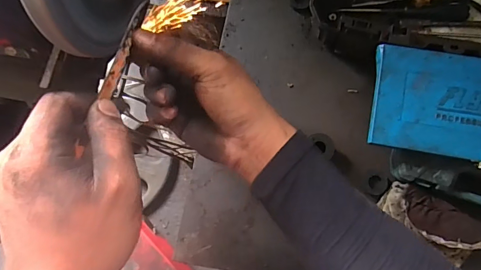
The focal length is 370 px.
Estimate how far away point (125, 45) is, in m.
0.283
